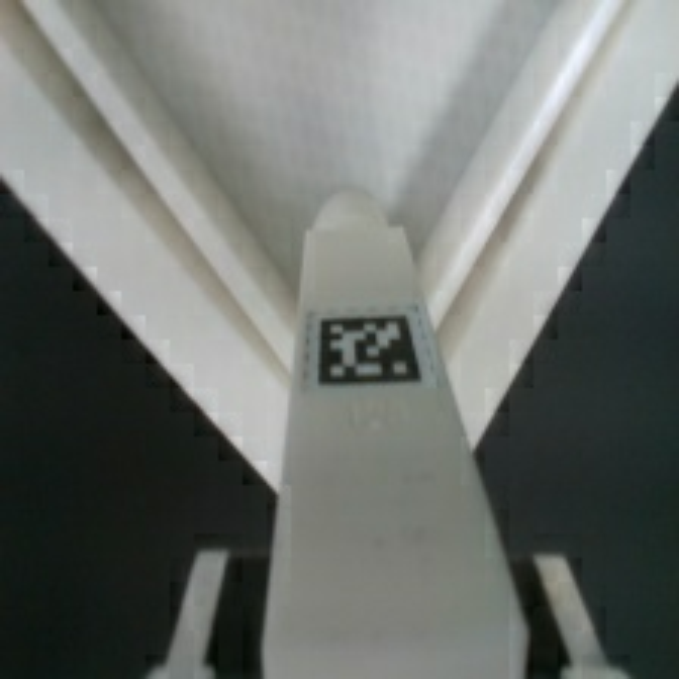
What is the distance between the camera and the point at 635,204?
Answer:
around 19 centimeters
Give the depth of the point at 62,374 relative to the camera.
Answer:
around 19 centimeters
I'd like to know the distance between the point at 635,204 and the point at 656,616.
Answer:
around 12 centimeters
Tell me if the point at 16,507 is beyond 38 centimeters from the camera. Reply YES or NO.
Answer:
NO
